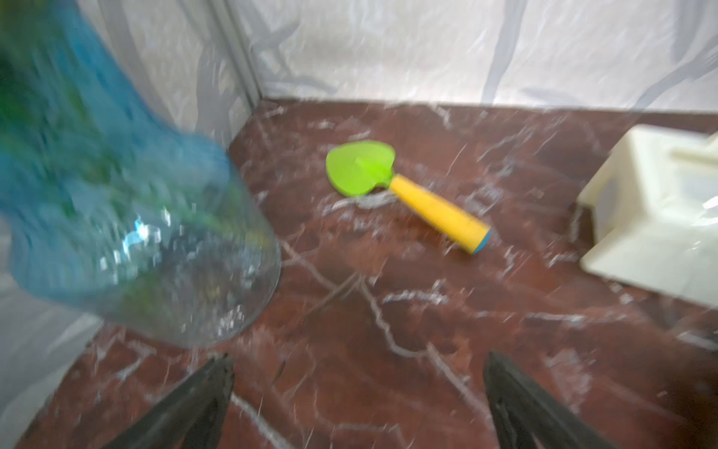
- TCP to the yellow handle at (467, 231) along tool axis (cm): 13
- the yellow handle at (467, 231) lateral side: right
